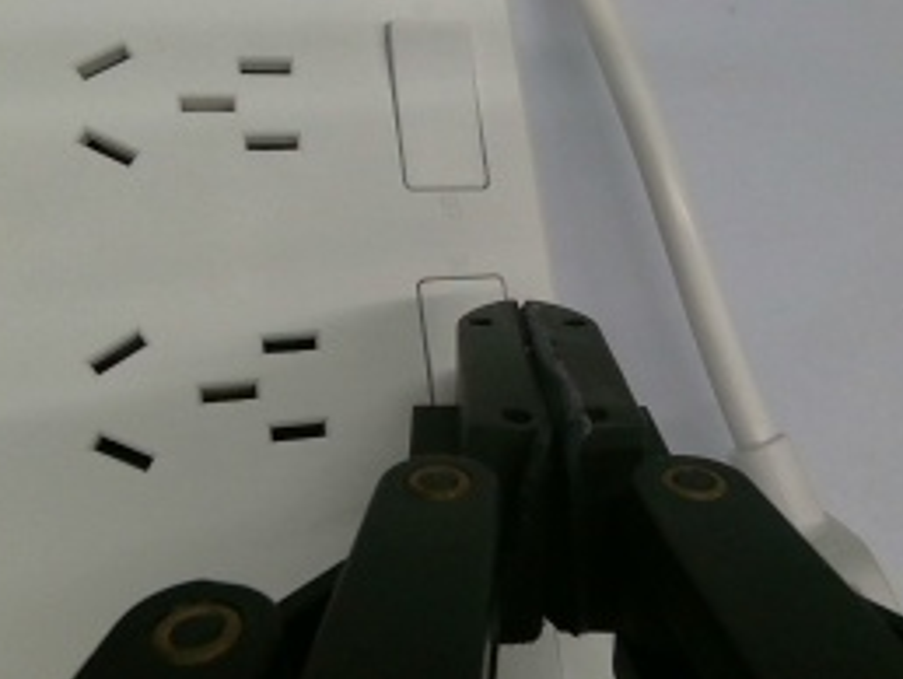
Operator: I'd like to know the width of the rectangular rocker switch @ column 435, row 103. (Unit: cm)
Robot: About 1.3cm.
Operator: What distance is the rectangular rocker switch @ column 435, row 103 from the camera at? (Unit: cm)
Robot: Maybe 12.3cm.
